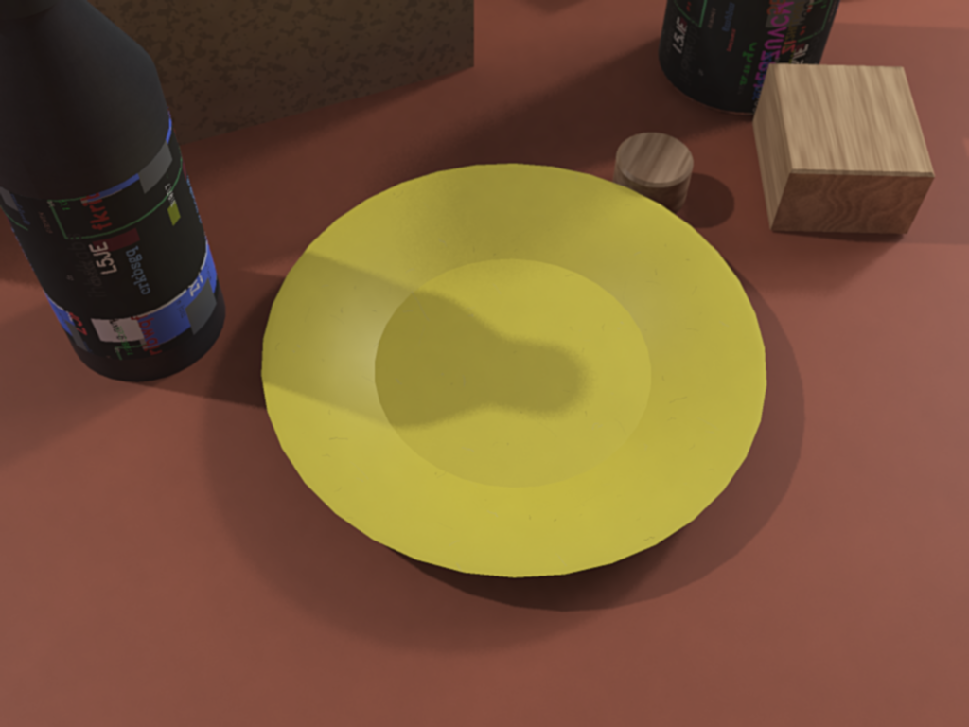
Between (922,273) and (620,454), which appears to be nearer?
(620,454)

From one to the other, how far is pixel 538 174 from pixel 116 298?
0.178 m

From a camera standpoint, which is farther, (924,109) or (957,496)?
(924,109)

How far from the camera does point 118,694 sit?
348mm

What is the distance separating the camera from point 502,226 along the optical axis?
45.0 cm

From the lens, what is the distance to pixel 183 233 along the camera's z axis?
0.376 meters

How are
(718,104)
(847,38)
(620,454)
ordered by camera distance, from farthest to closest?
(847,38) → (718,104) → (620,454)

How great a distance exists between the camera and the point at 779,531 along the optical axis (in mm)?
383

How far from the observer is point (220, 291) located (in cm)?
42.8

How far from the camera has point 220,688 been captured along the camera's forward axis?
0.349 metres

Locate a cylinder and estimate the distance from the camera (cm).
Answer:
(655, 168), 45.1 cm

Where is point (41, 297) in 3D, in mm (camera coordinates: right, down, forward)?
(-177, -26, 438)

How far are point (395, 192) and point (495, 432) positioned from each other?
11.4cm

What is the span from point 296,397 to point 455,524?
0.249ft

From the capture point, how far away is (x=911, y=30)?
0.538 m

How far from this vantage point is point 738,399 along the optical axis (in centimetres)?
39.5

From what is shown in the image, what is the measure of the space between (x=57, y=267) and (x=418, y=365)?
132 millimetres

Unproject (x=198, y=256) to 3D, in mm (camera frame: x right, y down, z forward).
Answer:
(-102, -38, 392)
